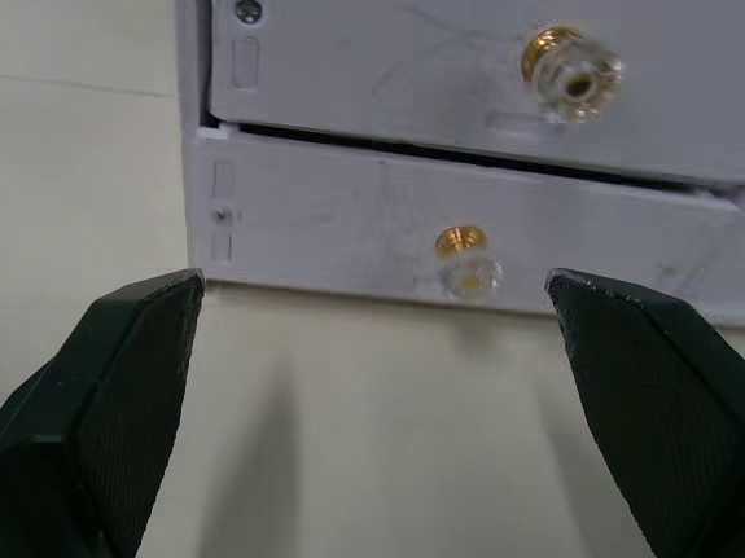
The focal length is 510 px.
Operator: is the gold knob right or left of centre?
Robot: right
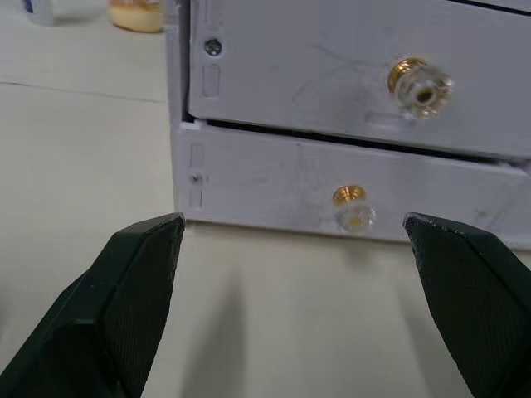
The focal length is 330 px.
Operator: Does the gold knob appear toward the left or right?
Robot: right
